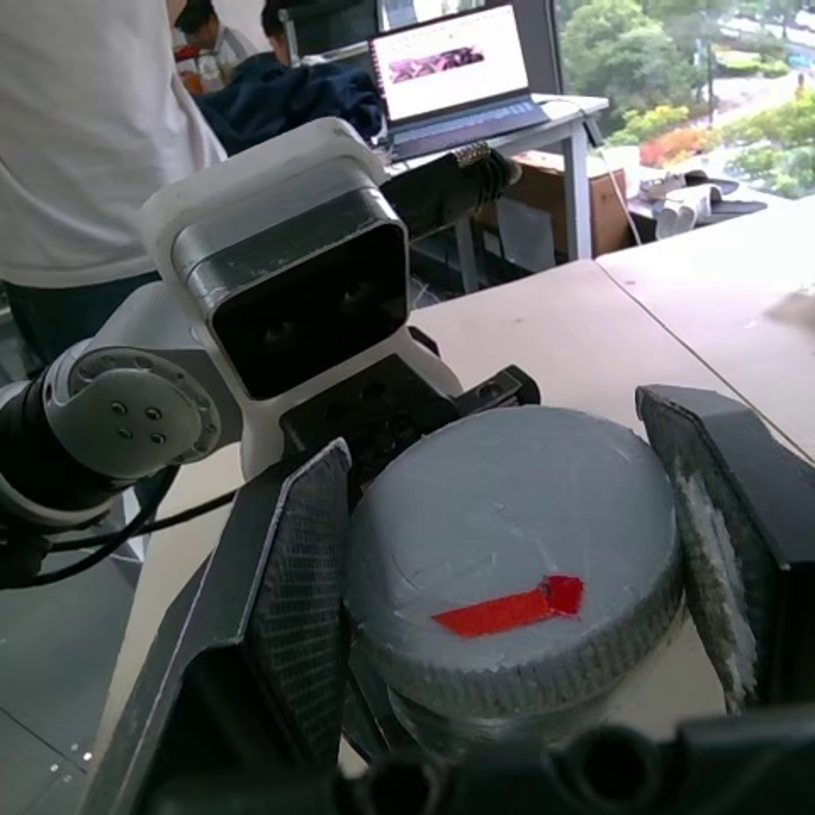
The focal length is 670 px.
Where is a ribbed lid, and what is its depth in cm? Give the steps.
Location: (515, 527)
Endpoints: (345, 596), (681, 554)
Apparent span = sqrt((681 - 345)^2 + (596 - 554)^2) = 339 px
Real span: about 4.2 cm
Depth = focal length * real span / apparent span = 670 * 4.2 / 339 = 8.3 cm
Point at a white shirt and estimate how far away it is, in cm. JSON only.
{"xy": [53, 121], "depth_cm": 98.6}
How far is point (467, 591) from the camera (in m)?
0.08
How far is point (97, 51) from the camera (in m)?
0.98
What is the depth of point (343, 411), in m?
0.16
